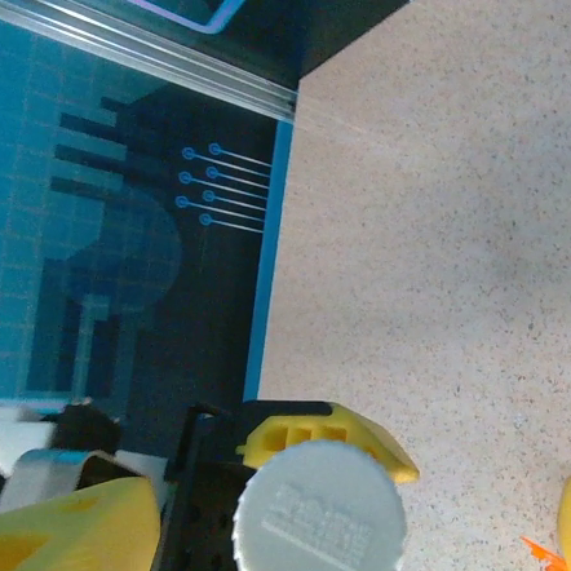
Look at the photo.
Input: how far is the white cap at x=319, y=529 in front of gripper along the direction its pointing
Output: That'd be 15 mm.
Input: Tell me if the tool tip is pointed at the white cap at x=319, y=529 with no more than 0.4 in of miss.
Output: no
